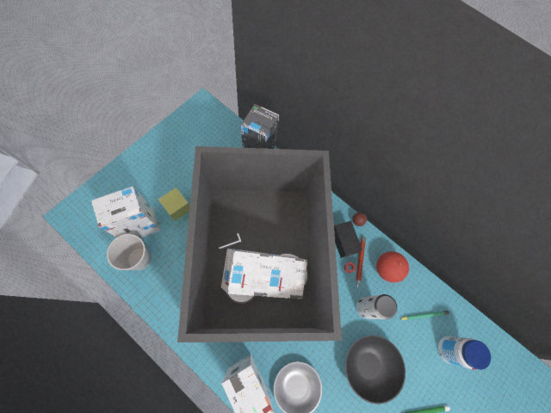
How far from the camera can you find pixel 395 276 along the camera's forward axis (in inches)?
30.69

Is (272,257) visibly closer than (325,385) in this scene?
Yes

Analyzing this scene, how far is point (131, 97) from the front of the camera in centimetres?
191.6

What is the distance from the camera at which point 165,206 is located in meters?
0.80

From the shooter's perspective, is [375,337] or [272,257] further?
[375,337]

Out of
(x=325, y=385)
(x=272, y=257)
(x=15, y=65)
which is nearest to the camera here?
(x=272, y=257)

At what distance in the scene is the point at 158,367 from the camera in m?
1.43

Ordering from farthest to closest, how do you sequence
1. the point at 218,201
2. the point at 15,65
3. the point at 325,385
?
the point at 15,65 → the point at 218,201 → the point at 325,385

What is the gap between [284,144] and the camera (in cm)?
126.0

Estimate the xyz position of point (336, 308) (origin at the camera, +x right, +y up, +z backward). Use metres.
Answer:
(0.116, -0.196, -0.593)

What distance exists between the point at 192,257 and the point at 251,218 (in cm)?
28.7

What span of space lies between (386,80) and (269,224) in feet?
1.51

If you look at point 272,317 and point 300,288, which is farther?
point 272,317

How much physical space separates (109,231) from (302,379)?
57.3 cm

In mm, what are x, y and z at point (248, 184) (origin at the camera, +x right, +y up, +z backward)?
(-75, 61, -853)

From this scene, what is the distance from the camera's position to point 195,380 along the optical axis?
143.6 centimetres

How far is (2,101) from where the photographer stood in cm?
184.1

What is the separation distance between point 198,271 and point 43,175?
1.55 metres

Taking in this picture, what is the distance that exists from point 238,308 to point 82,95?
1.82 meters

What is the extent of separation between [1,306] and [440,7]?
1.28 meters

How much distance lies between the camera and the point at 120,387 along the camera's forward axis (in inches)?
40.00

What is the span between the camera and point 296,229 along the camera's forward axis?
2.838ft

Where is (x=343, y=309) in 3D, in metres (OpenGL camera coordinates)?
(0.179, -0.268, -0.806)
